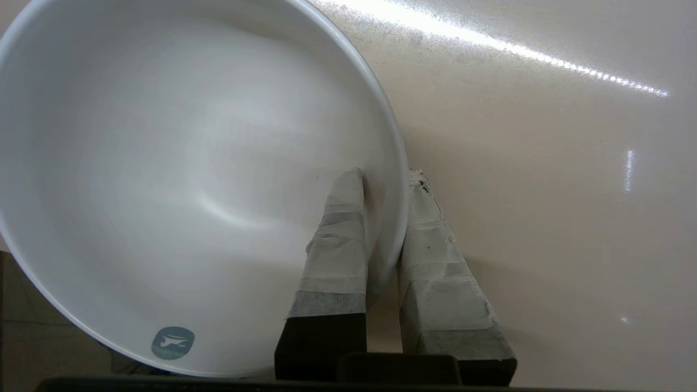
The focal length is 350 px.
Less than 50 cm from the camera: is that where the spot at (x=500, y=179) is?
Yes

